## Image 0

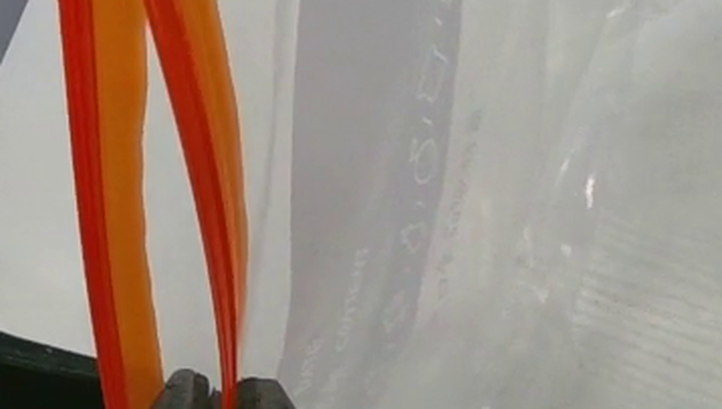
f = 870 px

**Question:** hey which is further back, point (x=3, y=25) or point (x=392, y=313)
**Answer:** Point (x=3, y=25).

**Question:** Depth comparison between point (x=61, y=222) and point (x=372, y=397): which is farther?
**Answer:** Point (x=61, y=222).

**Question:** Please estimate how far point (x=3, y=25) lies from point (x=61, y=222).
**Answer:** 20.0 cm.

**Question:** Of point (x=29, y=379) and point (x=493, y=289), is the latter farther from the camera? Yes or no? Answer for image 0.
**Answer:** Yes.

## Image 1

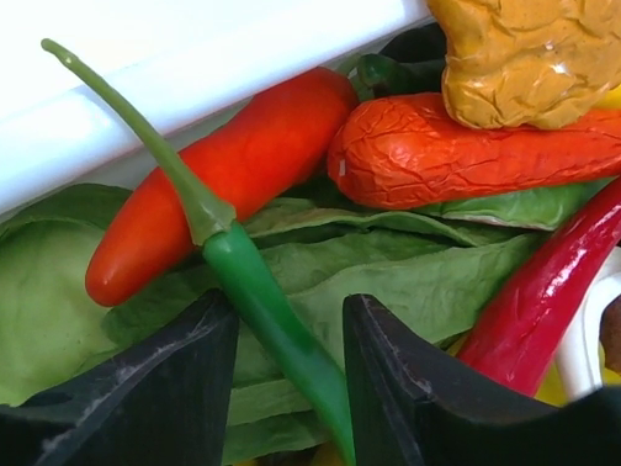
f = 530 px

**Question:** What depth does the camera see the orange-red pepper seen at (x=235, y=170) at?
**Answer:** 14.4 cm.

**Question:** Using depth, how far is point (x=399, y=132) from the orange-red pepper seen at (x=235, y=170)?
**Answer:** 5.1 cm.

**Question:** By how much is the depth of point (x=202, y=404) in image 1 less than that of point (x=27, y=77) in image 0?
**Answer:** 49.0 cm.

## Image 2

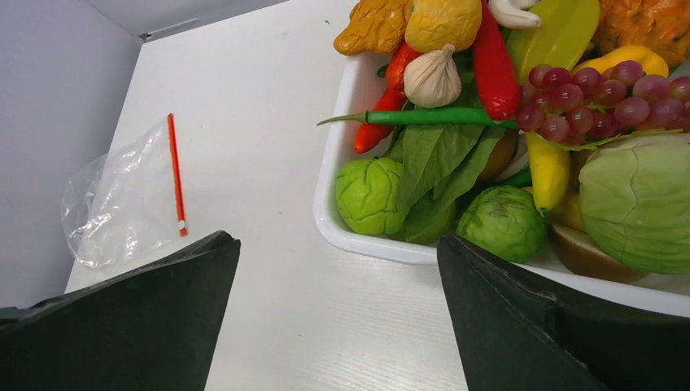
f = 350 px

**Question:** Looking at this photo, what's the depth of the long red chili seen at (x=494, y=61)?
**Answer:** 27.4 cm.

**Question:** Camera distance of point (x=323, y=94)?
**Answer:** 53.9 cm.

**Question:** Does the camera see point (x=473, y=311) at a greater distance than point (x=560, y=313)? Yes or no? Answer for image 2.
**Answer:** Yes.

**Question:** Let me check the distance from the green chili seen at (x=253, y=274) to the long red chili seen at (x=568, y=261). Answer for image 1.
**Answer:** 12.2 cm.

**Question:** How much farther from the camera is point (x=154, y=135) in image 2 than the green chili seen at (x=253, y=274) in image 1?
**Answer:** 58.4 cm.

